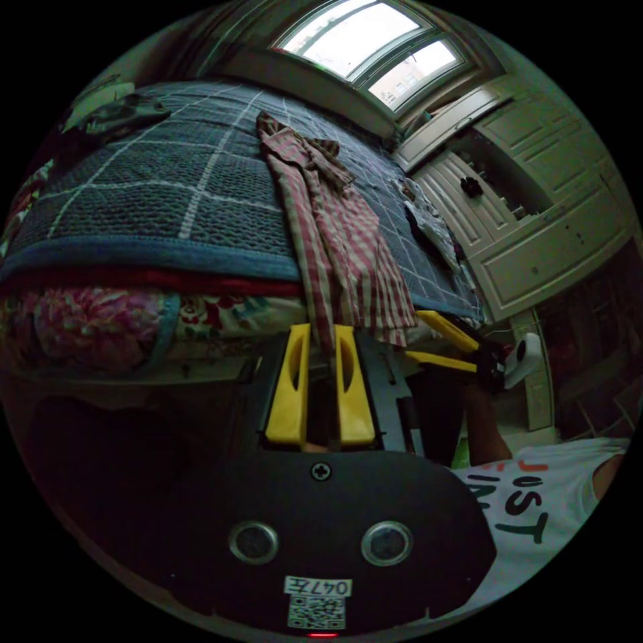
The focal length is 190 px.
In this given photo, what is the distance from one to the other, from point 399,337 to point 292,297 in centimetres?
17.7

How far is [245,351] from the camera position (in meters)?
0.176

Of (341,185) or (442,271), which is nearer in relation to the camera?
(341,185)

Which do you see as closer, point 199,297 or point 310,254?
point 199,297

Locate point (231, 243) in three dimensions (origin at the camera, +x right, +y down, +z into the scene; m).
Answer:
(-0.094, -0.084, 0.166)

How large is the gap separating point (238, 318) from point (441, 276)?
0.743m

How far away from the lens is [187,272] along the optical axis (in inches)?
5.24

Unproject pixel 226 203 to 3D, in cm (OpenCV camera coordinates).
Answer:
(-11.9, -14.9, 18.2)

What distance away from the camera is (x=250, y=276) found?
16.9 cm

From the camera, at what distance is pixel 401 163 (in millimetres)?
1244

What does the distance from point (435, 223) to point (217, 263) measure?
91.3 cm

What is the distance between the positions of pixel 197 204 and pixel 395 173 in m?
1.581

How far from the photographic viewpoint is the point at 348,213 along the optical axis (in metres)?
0.332

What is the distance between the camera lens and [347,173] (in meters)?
0.415

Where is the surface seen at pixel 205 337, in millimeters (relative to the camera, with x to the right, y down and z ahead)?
(-104, 9, 147)

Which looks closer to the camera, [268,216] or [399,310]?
[268,216]

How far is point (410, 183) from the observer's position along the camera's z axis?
0.783 metres

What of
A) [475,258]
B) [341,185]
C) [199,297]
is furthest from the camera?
[475,258]

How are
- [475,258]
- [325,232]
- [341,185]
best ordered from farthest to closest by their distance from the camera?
[475,258] > [341,185] > [325,232]

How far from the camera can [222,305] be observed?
155mm

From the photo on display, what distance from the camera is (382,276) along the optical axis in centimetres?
28.3

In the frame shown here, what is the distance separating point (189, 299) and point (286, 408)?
0.137m

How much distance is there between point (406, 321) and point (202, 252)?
30.0cm
